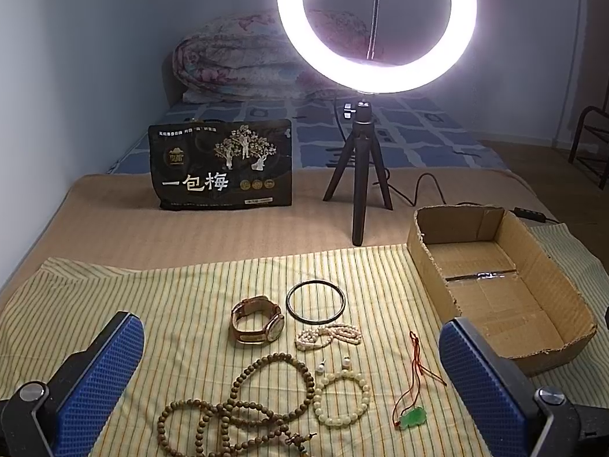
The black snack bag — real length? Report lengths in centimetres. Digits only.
23.4
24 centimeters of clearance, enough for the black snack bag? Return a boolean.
True
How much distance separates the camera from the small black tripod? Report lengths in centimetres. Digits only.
50.4
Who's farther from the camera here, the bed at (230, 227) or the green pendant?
bed
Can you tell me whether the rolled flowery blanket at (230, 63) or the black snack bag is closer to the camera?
black snack bag
